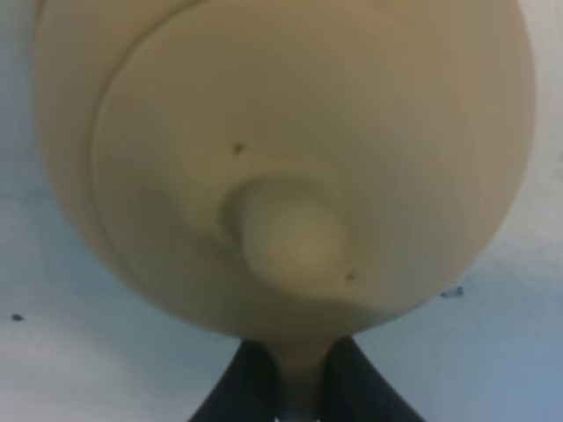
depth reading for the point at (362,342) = 21.4cm
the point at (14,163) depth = 16.7cm
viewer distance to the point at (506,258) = 18.9cm
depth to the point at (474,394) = 23.2cm
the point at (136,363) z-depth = 22.2cm
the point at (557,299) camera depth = 20.1cm
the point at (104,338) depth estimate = 21.3cm
